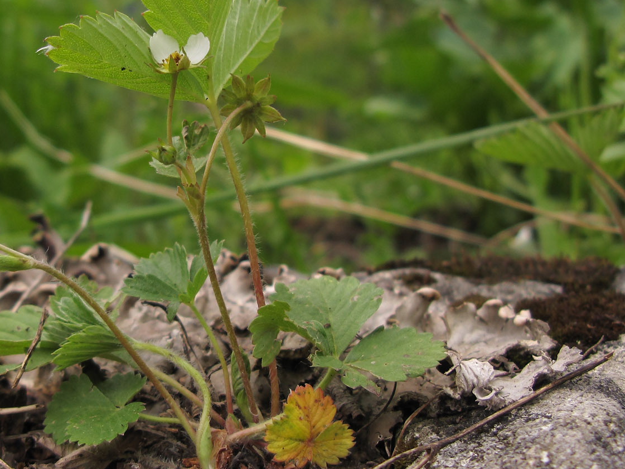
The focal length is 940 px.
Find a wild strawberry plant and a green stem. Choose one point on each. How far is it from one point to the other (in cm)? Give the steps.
Wild strawberry plant: at (86, 311), depth ≈ 21.1 cm
Green stem: at (248, 242), depth ≈ 20.8 cm
Gap across the image ≈ 4.0 cm
Depth gap = 21.1 − 20.8 = 0.3 cm
Straight-line distance = √(gap across the image² + depth gap²) = √(4.0² + 0.3²) = 4.0 cm
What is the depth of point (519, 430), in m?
0.199
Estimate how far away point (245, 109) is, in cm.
19.8
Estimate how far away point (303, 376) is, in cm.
22.7
